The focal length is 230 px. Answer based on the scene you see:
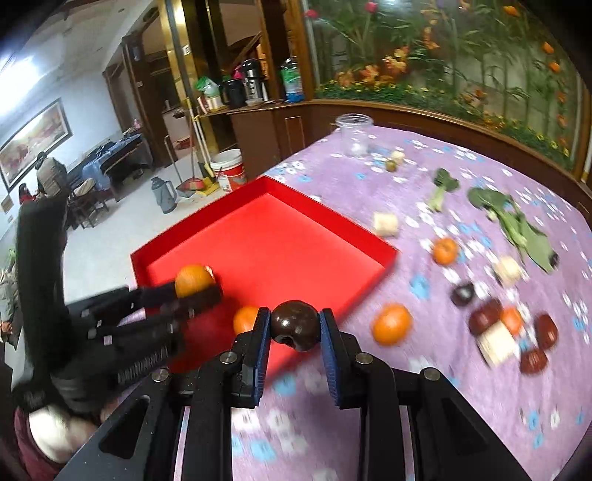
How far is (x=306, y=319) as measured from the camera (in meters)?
0.109

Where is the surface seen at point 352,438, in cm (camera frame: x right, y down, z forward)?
(4.5, 14.0, 12.7)

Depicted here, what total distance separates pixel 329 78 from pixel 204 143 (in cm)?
128.8

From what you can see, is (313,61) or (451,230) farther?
(313,61)

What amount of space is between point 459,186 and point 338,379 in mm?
436

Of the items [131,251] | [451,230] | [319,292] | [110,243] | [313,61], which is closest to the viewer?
[319,292]

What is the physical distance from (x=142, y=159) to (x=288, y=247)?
4155mm

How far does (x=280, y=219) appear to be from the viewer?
0.306 m

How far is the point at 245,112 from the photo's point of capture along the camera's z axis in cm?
132.9

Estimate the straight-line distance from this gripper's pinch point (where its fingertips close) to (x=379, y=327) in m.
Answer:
0.081

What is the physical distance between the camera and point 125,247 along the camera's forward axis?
5.594ft

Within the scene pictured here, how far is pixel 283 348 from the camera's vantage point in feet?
0.620

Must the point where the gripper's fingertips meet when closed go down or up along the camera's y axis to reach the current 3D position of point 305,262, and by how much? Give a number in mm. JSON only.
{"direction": "up", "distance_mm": 29}

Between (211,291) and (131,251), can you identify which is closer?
(211,291)

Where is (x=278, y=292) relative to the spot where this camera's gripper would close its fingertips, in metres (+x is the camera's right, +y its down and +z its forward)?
(-0.015, 0.002, 0.101)

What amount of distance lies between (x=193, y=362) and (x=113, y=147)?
390.8 centimetres

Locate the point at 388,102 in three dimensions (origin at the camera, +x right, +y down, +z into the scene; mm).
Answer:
(541, -864, 988)

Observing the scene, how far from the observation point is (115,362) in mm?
72

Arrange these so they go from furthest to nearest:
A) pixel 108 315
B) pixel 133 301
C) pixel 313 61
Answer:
pixel 313 61 → pixel 133 301 → pixel 108 315

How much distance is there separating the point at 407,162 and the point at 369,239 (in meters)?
0.301

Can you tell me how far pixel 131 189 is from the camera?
9.000 ft

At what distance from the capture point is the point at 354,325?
198mm

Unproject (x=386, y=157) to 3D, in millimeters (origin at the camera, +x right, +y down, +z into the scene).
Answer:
(205, -213, 432)

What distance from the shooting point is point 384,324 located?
0.165m

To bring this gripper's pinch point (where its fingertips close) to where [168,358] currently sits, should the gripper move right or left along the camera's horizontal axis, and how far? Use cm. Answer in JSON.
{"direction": "left", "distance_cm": 6.7}

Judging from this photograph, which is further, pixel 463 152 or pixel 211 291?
pixel 463 152

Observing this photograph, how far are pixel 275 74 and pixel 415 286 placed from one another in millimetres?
1585
